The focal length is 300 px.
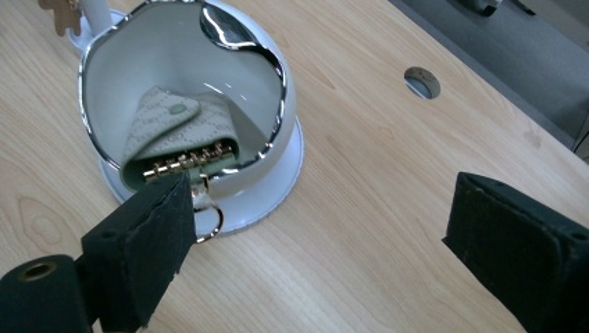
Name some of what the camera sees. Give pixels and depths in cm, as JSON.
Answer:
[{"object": "key pouch", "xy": [182, 136], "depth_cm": 16.5}]

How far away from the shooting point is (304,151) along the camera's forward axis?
0.288m

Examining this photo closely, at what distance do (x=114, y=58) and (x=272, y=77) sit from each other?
109 mm

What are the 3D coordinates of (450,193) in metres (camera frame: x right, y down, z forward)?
(0.160, 0.028, 0.306)

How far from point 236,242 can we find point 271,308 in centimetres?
5.6

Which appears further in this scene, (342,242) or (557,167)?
(557,167)

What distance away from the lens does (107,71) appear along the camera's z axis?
19.7 cm

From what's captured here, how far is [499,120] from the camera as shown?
0.370m

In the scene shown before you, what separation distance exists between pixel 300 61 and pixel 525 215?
0.299 metres

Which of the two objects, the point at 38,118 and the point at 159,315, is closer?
the point at 159,315

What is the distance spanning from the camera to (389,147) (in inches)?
12.33

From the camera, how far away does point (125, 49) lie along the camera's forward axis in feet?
0.670

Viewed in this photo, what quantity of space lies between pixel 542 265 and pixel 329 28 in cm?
35.9

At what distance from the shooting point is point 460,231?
0.086 meters

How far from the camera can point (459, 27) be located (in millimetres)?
1384

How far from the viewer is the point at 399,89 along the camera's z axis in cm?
35.1

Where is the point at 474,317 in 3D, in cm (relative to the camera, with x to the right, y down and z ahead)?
(15.5, 13.0, 25.8)

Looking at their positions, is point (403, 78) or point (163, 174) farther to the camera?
point (403, 78)
